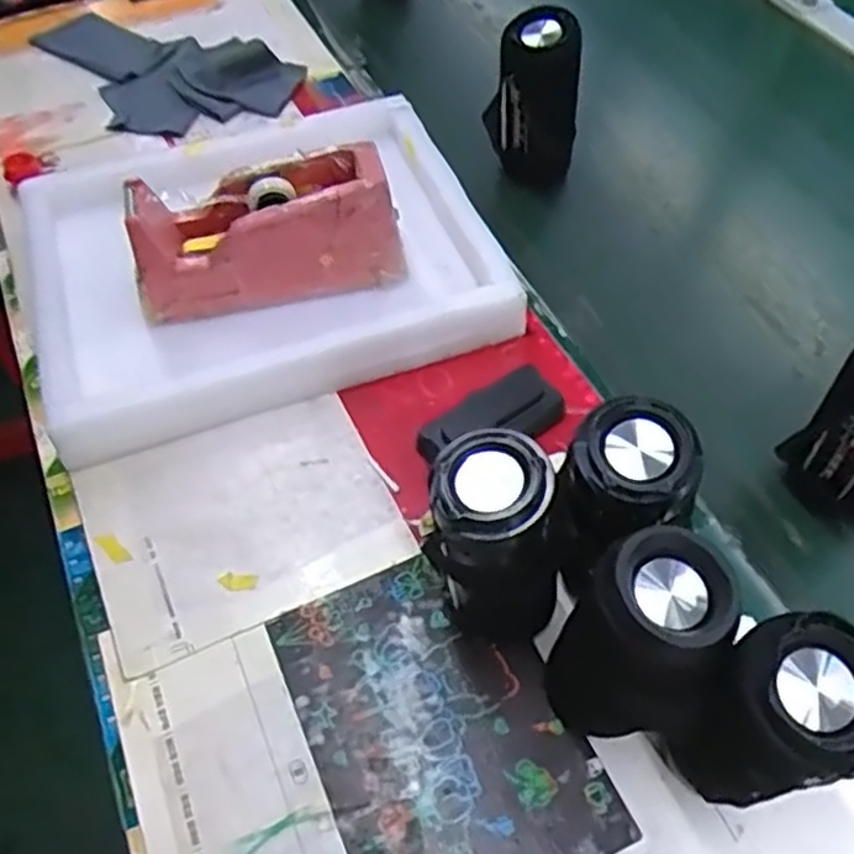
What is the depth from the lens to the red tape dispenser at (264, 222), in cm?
61.9
